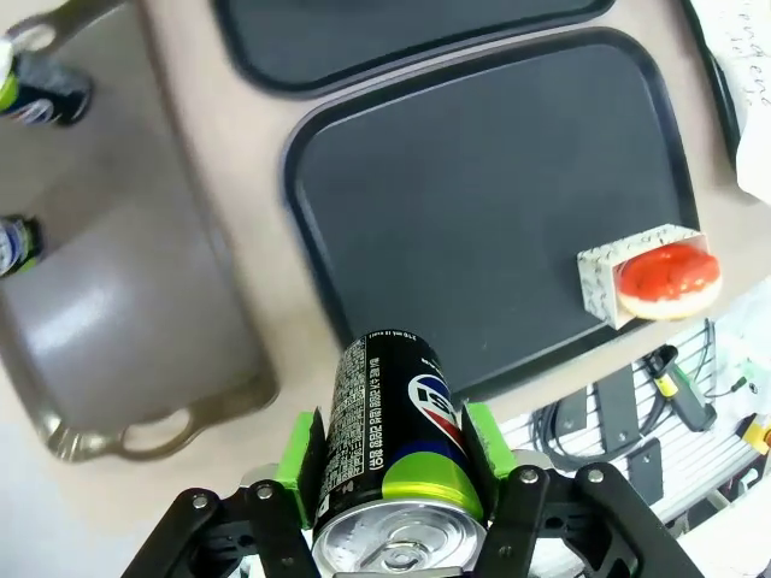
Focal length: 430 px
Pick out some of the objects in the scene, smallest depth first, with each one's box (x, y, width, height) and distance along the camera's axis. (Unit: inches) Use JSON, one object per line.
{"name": "donut with red icing", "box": [617, 243, 105, 77], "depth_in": 10.8}
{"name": "black tray", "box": [212, 0, 402, 94], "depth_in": 11.0}
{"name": "black tray", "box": [681, 0, 60, 169], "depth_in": 11.9}
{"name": "white patterned paper box", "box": [577, 224, 131, 105], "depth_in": 12.5}
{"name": "black tray", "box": [283, 30, 415, 369], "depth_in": 12.9}
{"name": "silver metal tray", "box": [0, 0, 277, 461], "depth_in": 13.0}
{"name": "black handheld tool", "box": [642, 344, 75, 88], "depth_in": 21.0}
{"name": "black cable", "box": [531, 319, 183, 152], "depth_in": 22.2}
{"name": "yellow and black tool", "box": [736, 414, 35, 41], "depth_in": 23.8}

